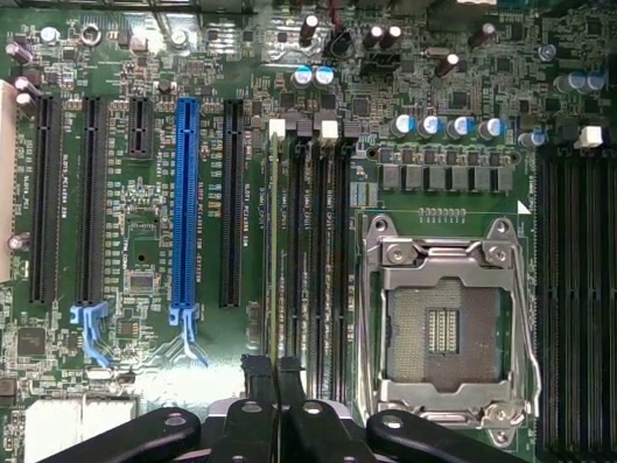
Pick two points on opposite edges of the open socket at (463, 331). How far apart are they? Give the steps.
Real size ≈ 7.9 cm
Edge pixels: (357, 328), (531, 333)
Size in the image = √((531 - 357)² + (333 - 328)²) = 174 px
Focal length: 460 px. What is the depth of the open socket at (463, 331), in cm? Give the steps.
Distance from the camera = focal length × real size / size in the image = 460 × 7.9 / 174 = 20.9 cm
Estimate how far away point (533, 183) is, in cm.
21.2
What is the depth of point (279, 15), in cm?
21.2
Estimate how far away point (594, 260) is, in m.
0.207
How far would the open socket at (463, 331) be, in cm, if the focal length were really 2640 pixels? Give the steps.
Distance from the camera = focal length × real size / size in the image = 2640 × 7.9 / 174 = 119.9 cm
